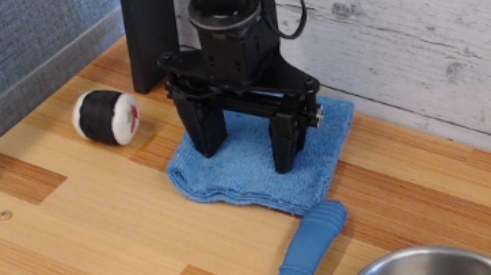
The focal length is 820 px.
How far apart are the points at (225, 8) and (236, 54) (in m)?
0.028
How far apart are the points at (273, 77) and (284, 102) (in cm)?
1.5
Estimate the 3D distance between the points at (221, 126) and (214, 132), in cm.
0.9
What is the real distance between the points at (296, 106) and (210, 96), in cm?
5.8
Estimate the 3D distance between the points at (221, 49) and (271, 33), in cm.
3.9
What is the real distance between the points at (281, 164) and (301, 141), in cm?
2.3
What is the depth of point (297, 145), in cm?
52.3
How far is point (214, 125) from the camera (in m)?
0.531
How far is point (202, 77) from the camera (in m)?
0.485
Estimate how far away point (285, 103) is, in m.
0.482
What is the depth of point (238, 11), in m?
0.441
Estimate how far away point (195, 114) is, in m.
0.505
